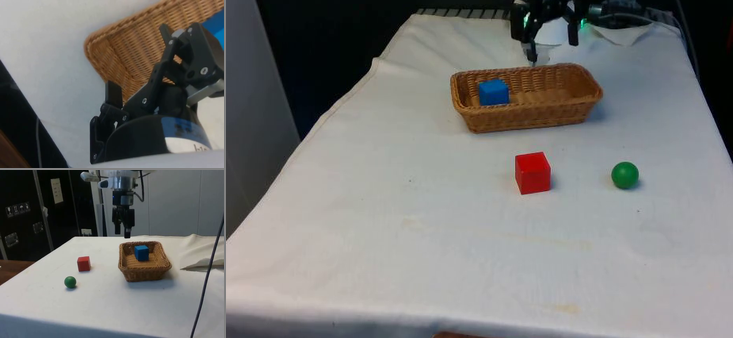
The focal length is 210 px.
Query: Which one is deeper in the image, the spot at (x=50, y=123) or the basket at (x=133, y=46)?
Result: It's the spot at (x=50, y=123).
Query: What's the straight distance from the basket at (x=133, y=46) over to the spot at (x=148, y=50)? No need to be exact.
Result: Just about 1 in.
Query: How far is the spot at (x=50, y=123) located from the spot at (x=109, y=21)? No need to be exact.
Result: Roughly 14 in.
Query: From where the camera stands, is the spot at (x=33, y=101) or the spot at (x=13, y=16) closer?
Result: The spot at (x=13, y=16) is in front.
